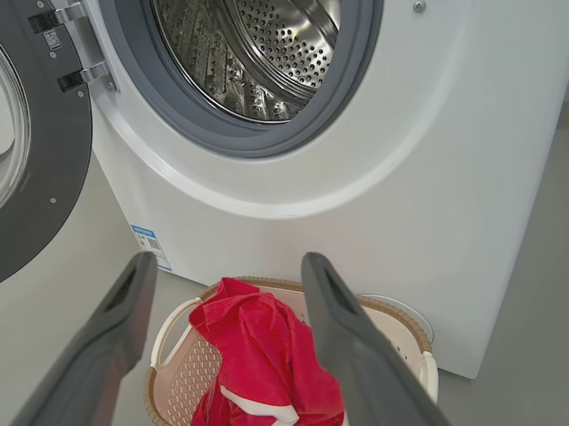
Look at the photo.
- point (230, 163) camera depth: 52.0 cm
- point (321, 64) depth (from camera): 78.9 cm
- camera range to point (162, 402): 42.8 cm
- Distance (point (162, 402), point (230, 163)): 33.2 cm
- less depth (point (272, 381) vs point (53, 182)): point (272, 381)
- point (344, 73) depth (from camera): 37.9 cm
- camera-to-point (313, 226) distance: 48.5 cm
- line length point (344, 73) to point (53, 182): 42.1 cm
